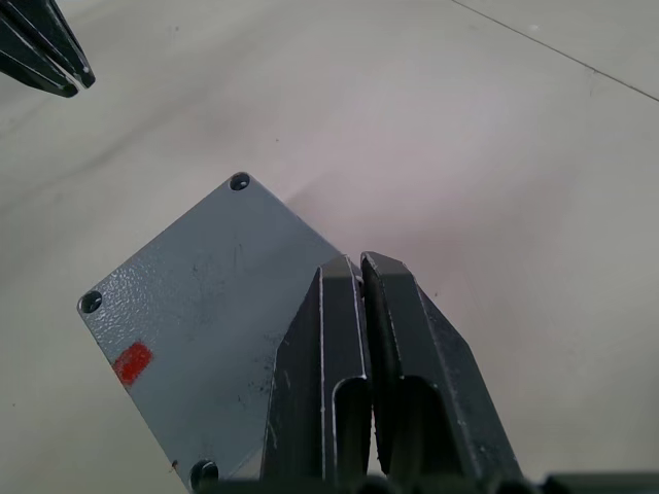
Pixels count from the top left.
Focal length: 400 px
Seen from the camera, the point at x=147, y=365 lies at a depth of 11.2 centimeters.
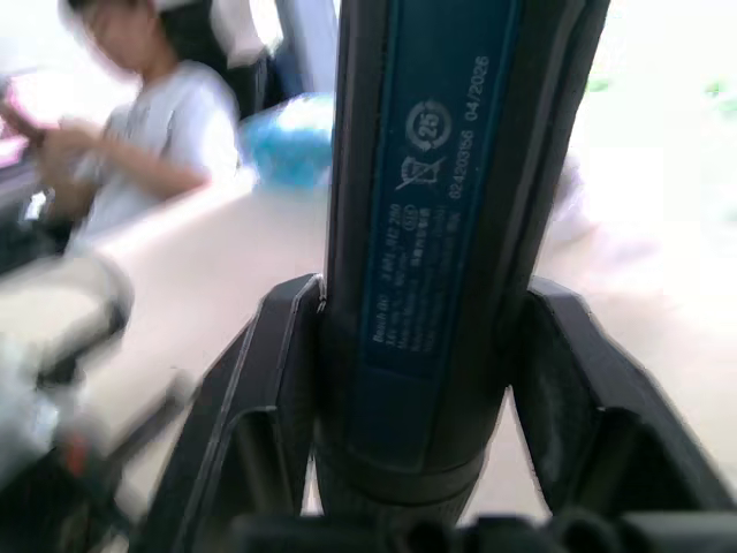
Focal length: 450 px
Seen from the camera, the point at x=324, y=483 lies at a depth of 9.4 centimeters.
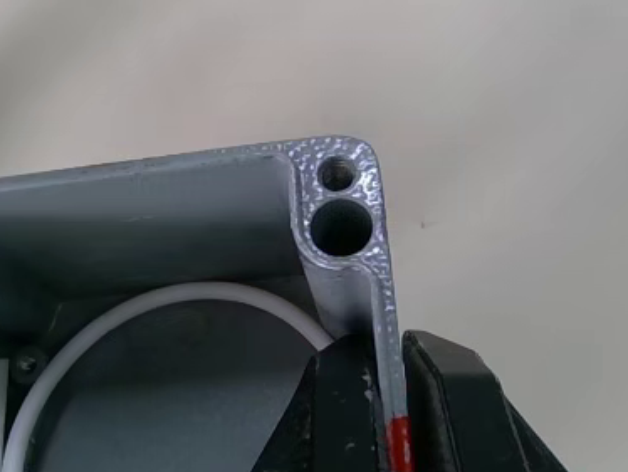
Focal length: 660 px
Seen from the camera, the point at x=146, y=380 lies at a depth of 10.7 centimeters.
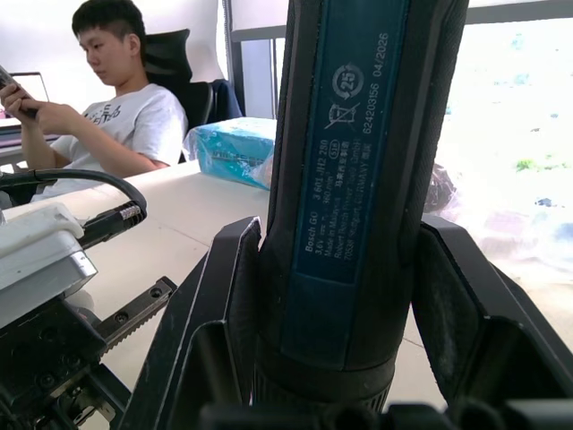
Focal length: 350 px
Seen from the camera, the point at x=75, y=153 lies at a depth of 94.2 centimeters.
